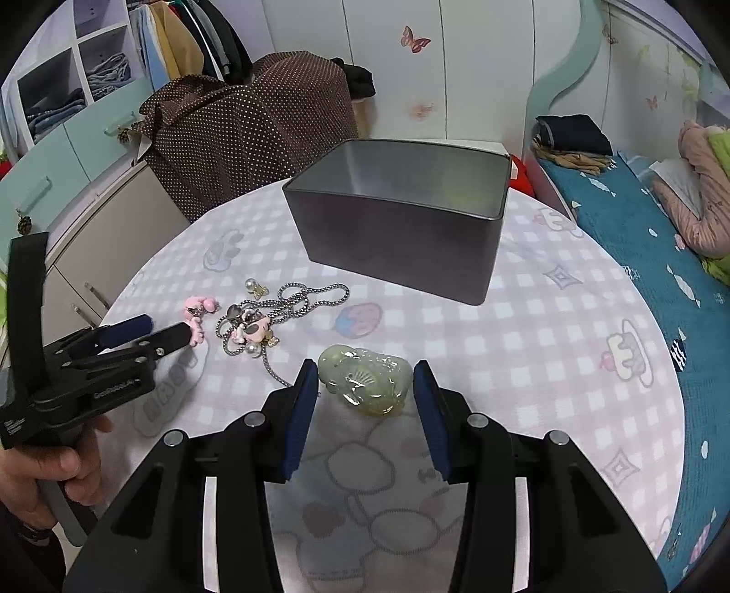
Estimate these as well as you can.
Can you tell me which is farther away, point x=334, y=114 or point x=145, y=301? Point x=334, y=114 is further.
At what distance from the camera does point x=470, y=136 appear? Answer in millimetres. Estimated at 1085mm.
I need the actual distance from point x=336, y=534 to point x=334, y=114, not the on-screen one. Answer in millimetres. I get 924mm.
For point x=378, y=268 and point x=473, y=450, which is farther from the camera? I'd go with point x=378, y=268.
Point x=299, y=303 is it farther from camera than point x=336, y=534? yes
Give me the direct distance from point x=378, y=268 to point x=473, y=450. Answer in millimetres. Looks like 145mm.
